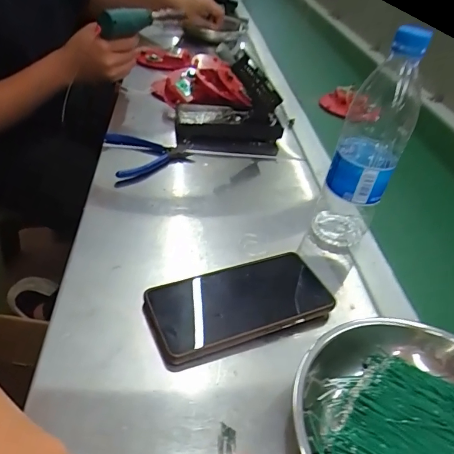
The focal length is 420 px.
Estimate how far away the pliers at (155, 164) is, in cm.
57.6
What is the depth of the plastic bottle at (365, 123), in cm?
41.8
